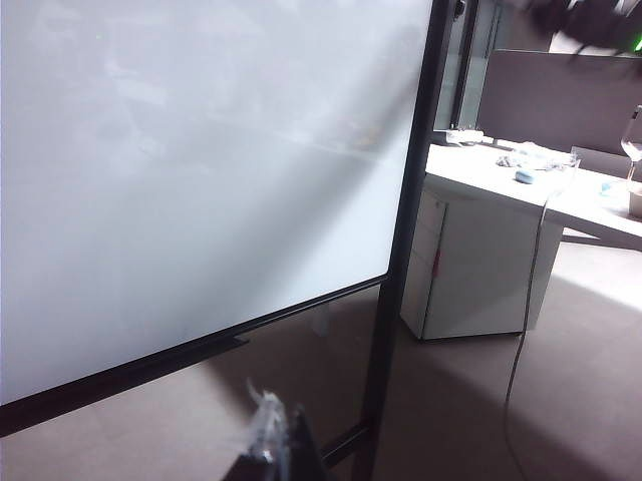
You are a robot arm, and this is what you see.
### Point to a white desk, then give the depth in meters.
(522,185), 1.12 meters

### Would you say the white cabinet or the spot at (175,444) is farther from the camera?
white cabinet

